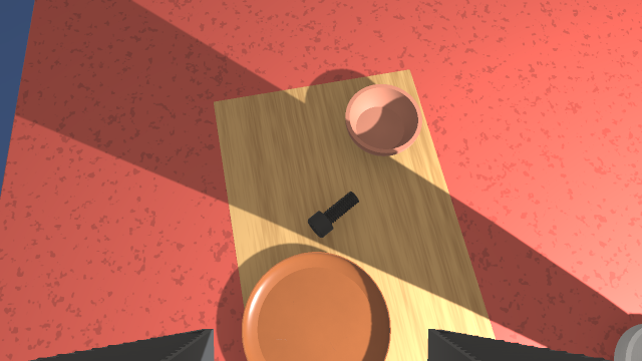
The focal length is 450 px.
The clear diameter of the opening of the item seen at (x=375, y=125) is 7.6 centimeters.
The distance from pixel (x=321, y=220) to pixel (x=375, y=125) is 13.7 centimeters.
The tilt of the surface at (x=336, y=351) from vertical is 90 degrees.
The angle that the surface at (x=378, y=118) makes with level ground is 0 degrees.
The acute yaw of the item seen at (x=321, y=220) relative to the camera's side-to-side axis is 40 degrees.
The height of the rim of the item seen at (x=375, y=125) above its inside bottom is 2.6 centimeters.
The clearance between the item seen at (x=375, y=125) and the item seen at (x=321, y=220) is 4.8 centimeters.
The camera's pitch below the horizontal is 70 degrees.
